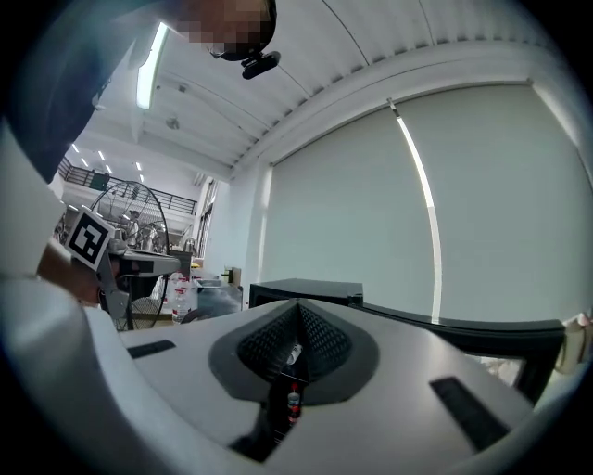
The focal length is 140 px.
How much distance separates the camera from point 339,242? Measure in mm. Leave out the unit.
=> 1209
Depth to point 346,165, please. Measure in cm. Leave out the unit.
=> 129.4
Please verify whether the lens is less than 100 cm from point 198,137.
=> No.
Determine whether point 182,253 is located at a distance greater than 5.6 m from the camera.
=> No.
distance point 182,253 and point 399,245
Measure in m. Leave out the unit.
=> 3.535
